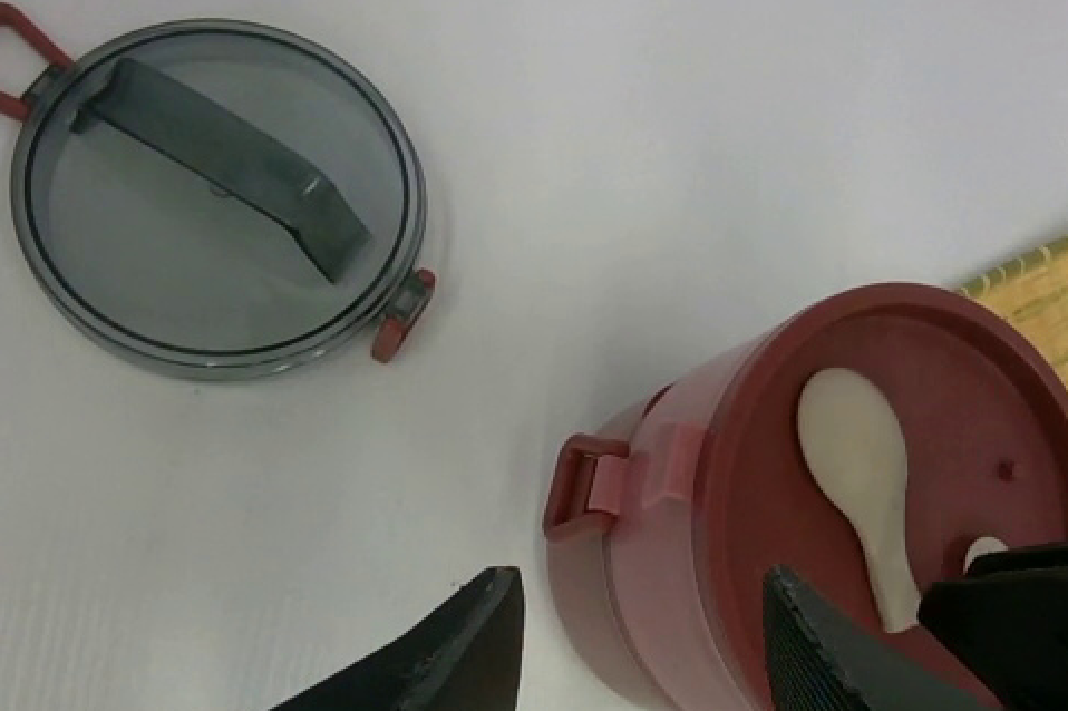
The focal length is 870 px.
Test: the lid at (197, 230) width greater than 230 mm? No
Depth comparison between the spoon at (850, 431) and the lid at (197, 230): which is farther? lid
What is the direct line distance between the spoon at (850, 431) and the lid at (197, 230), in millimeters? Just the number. 259
